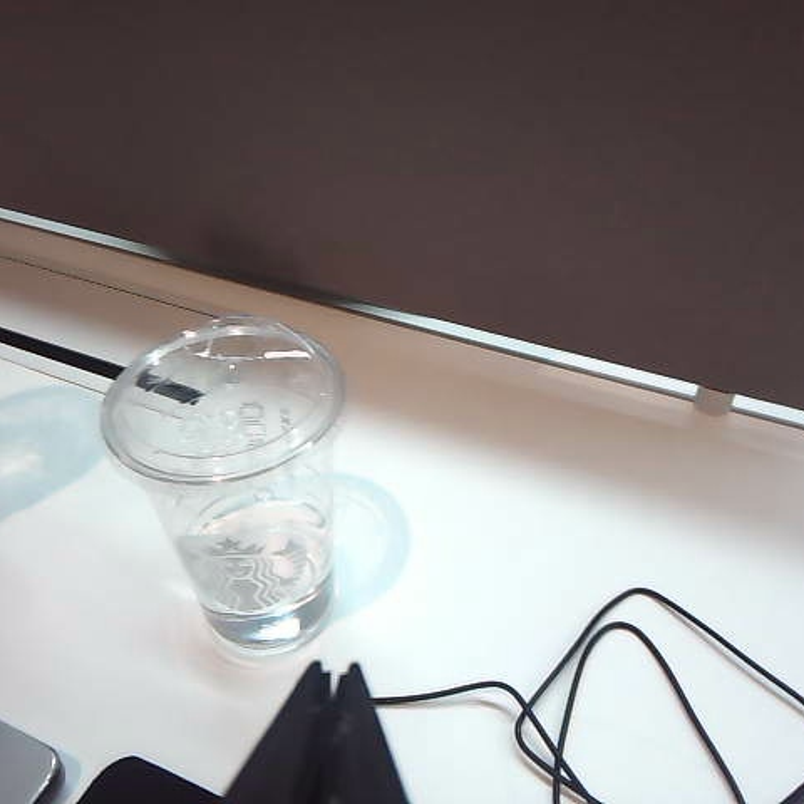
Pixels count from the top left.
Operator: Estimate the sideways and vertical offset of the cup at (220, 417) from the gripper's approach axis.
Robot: 7 centimeters left, then 8 centimeters down
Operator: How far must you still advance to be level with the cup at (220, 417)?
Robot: Around 19 centimeters
